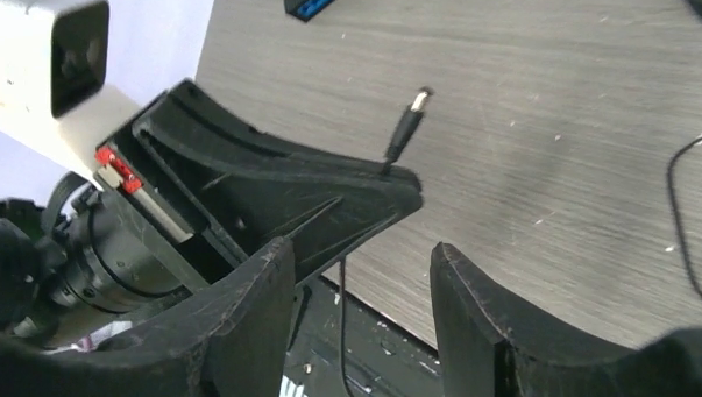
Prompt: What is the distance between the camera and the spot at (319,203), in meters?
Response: around 0.223 m

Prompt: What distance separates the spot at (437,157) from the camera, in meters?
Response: around 0.387 m

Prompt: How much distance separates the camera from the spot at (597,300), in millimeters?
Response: around 295 mm

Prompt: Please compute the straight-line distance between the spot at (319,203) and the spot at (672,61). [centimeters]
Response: around 22.0 cm

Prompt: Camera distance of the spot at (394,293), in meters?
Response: around 0.405 m

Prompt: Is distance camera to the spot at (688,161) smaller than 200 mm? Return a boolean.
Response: false

